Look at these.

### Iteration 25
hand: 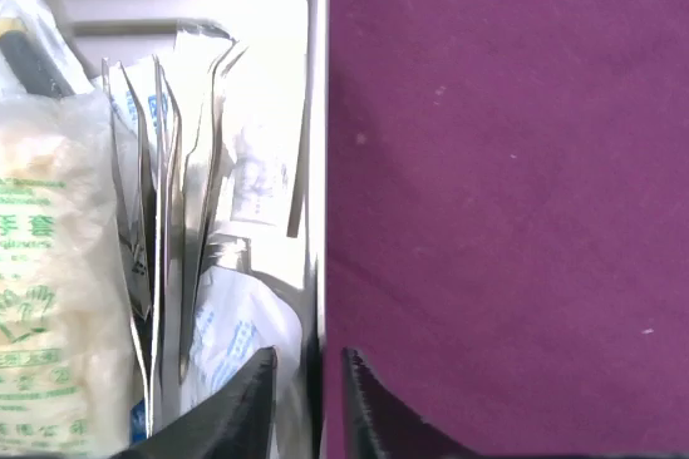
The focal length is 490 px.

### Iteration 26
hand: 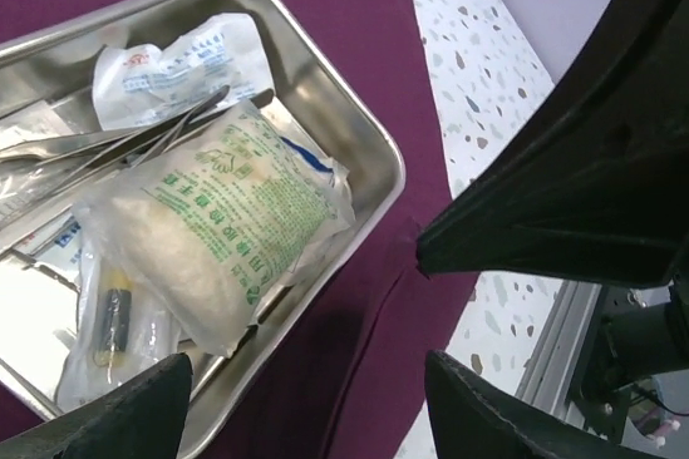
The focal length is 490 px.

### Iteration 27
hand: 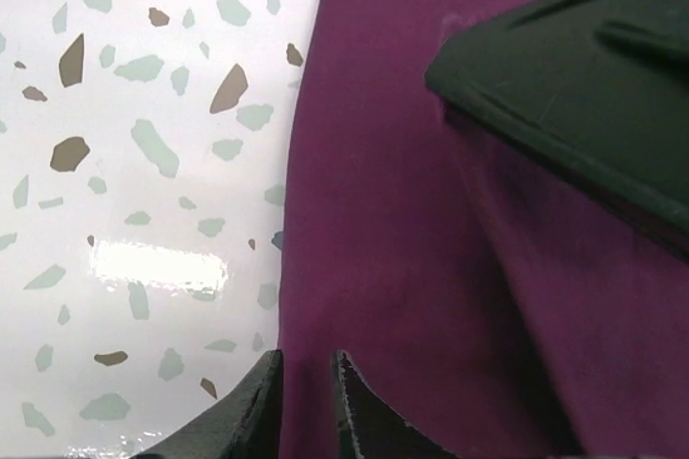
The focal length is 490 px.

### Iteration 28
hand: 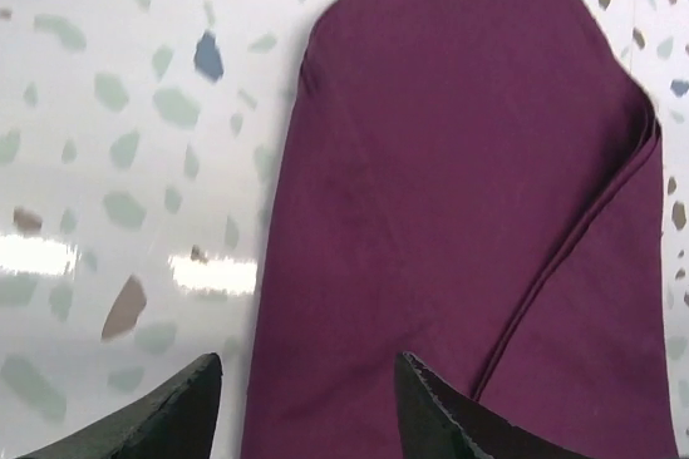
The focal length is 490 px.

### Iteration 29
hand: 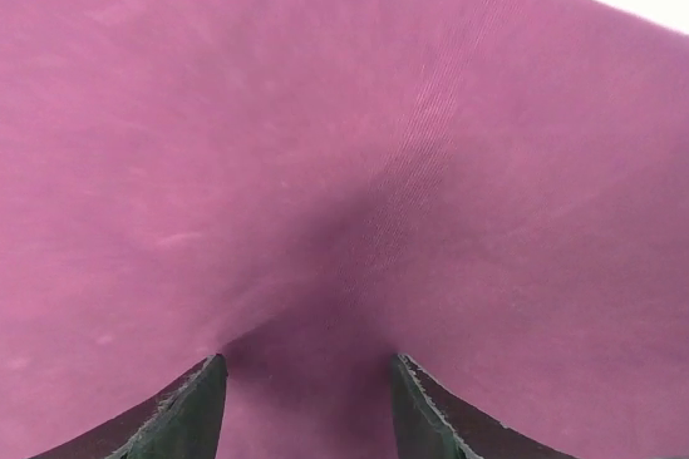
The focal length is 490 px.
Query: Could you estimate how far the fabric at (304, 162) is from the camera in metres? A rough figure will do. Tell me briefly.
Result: 0.15 m or so.
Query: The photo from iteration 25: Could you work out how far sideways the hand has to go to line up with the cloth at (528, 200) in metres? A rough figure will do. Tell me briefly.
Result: 0.10 m to the right, approximately.
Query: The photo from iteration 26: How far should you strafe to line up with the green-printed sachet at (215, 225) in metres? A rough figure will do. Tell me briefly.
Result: Should be 0.04 m to the left.
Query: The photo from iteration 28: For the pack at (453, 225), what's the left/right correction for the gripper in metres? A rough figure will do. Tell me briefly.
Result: About 0.07 m to the right.
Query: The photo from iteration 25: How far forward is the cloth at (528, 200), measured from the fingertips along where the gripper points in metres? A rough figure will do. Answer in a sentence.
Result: That'd be 0.09 m.
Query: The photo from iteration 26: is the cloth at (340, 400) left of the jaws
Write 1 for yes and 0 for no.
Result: 0
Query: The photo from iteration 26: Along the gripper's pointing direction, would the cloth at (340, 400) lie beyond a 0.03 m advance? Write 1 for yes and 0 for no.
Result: 1
